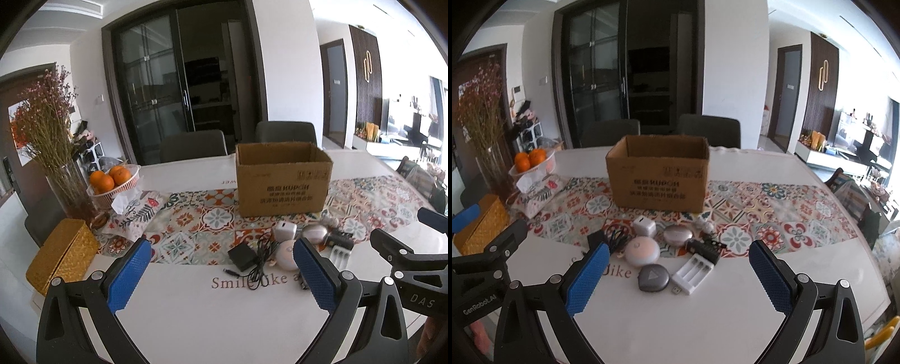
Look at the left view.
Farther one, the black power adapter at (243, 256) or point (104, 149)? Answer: point (104, 149)
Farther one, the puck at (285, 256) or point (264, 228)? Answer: point (264, 228)
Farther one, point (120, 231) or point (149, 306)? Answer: point (120, 231)
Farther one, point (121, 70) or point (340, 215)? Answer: point (121, 70)
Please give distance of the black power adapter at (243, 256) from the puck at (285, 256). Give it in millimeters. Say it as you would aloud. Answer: eighty-six millimetres
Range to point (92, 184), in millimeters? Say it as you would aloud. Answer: five hundred seventy-nine millimetres
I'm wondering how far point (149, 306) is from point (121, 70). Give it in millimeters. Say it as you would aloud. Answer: two thousand seventy millimetres
